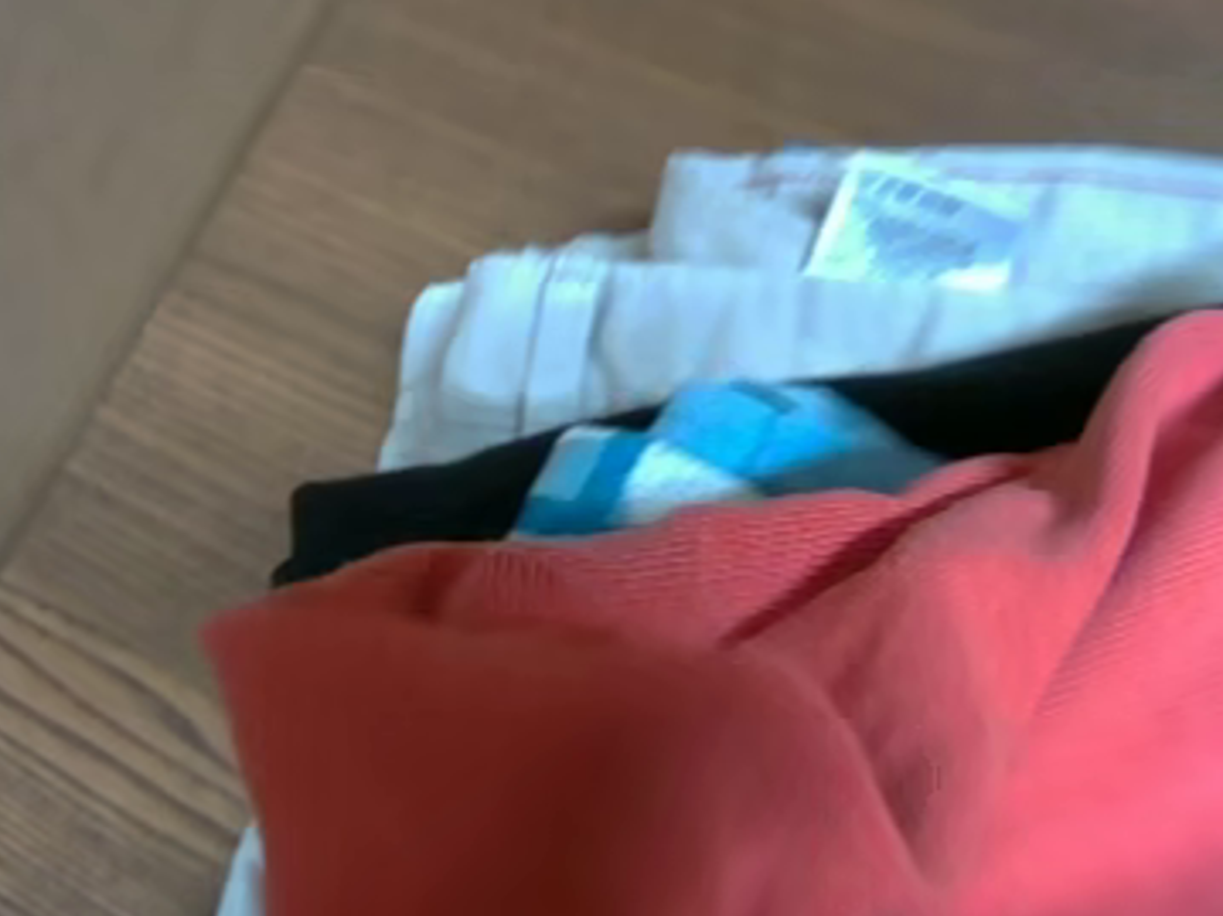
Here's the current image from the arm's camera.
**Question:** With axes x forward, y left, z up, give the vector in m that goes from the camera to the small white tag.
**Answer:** 0.224, -0.063, 0.047

